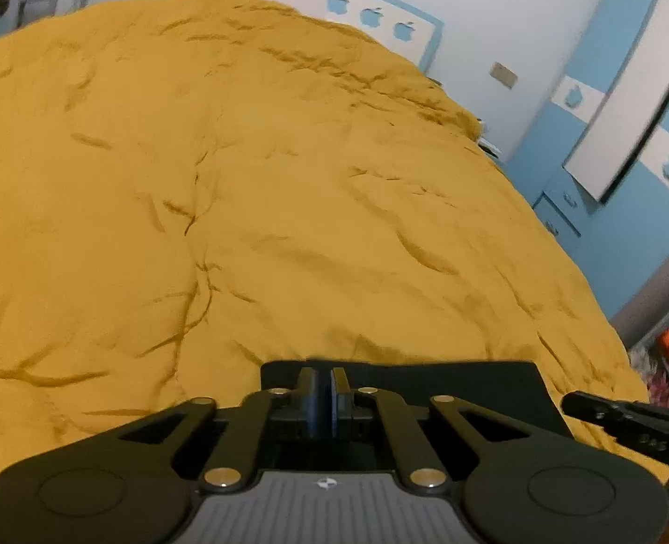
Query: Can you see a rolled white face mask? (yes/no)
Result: No
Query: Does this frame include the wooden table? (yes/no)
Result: No
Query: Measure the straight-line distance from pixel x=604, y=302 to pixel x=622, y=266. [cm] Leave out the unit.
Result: 17.6
